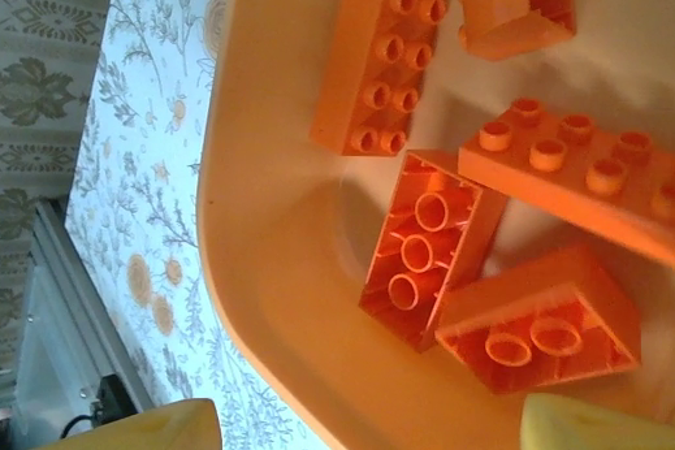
Prompt: If you index the photo as a matrix with rows counted from the top, does the orange lego seen at <390, 14> sit in a later row than the orange brick seen at <442, 219>?
Response: no

Prompt: If the photo is cropped starting at the upper edge, would the orange lego seen at <390, 14> be removed before the orange brick seen at <442, 219>?
Response: yes

